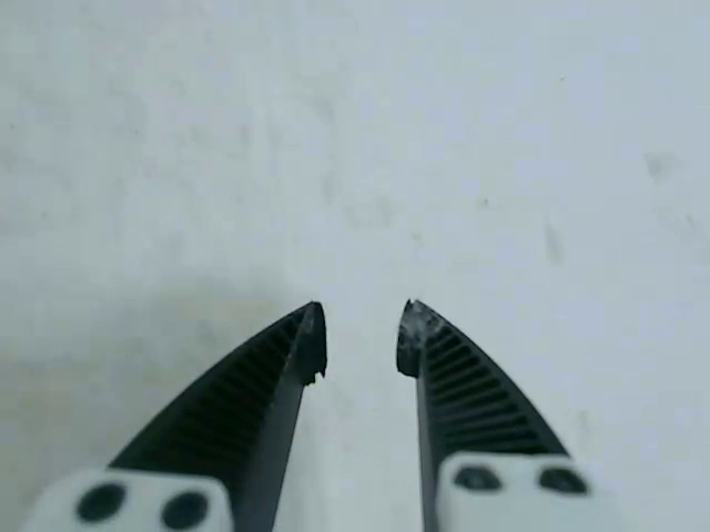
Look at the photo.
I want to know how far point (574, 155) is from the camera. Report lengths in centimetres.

Point (574, 155) sits about 21.9 cm away.

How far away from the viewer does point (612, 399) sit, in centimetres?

Maybe 20.5 cm.

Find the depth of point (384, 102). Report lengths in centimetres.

I'd estimate 19.7 cm.

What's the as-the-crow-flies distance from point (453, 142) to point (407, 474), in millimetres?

I'd say 129 mm.

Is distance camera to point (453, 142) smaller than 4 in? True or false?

false

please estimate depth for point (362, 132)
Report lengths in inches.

7.6 in.

